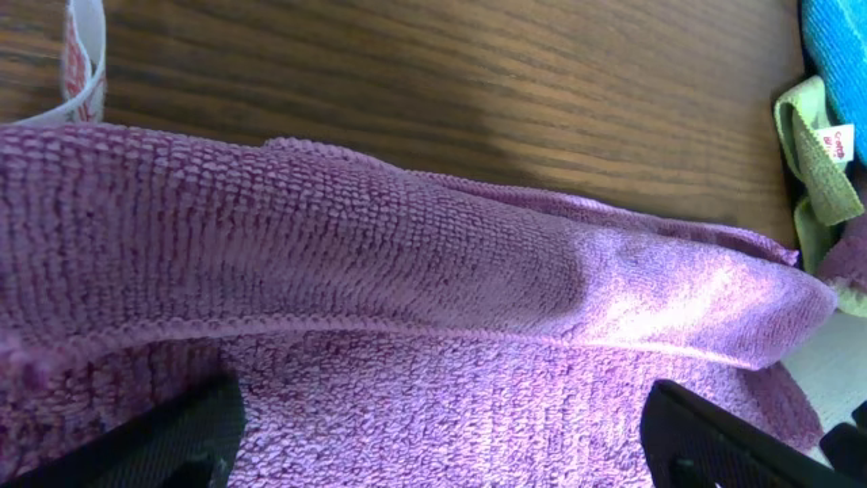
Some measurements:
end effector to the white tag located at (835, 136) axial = 185 mm
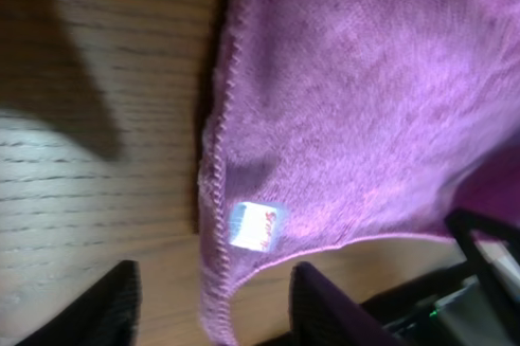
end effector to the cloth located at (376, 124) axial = 63 mm
